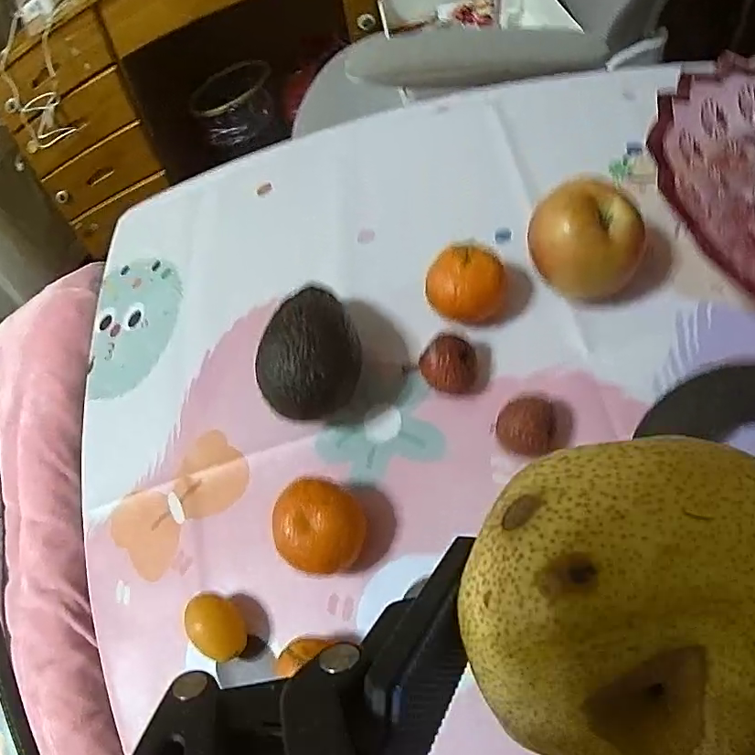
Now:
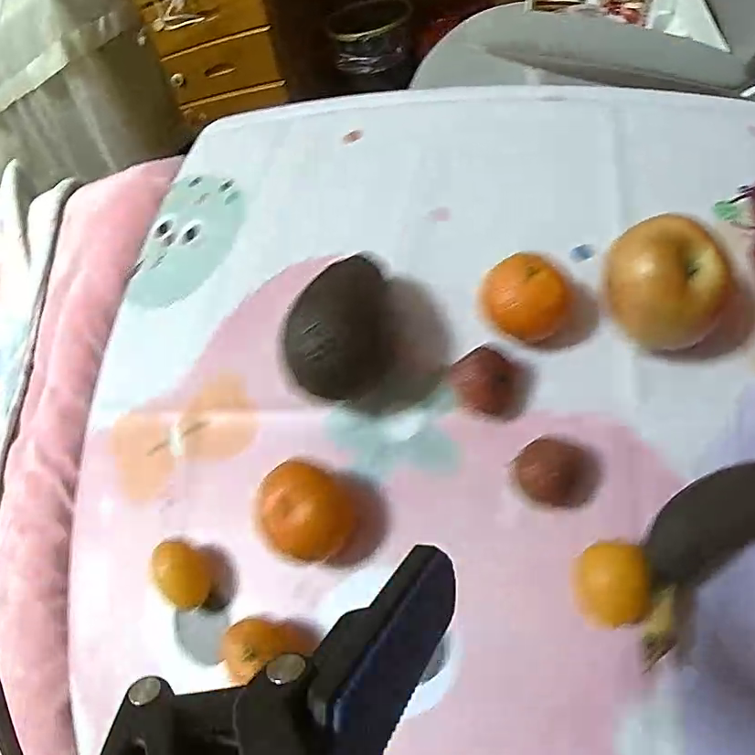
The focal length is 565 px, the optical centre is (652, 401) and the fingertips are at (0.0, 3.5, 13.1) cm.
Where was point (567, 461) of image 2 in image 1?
[541, 414]
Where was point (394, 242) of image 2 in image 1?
[332, 269]
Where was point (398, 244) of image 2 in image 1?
[336, 270]
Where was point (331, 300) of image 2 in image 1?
[294, 328]
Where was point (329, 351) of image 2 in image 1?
[304, 373]
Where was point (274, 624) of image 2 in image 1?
[317, 638]
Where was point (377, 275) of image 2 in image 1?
[329, 299]
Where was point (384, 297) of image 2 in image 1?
[340, 314]
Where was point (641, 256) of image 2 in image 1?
[557, 219]
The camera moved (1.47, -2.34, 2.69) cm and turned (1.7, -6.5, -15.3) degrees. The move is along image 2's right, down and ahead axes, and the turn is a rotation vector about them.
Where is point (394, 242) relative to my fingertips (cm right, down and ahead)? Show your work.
In image 1: (332, 269)
Lens distortion: too large to triangulate
Depth by eye ≈ 29.5 cm
Right of the camera ≈ -15.0 cm
Down from the camera ≈ -9.3 cm
Offset = (right, down, depth) - fingertips = (-15.0, -9.3, 29.5) - (0.0, 3.5, 13.1) = (-15.0, -12.8, 16.4) cm
Between the fingers? no
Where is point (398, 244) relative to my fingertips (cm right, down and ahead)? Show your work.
In image 1: (336, 270)
Lens distortion: too large to triangulate
Depth by eye ≈ 29.5 cm
Right of the camera ≈ -14.7 cm
Down from the camera ≈ -9.1 cm
Offset = (right, down, depth) - fingertips = (-14.7, -9.1, 29.5) - (0.0, 3.5, 13.1) = (-14.7, -12.6, 16.4) cm
Between the fingers? no
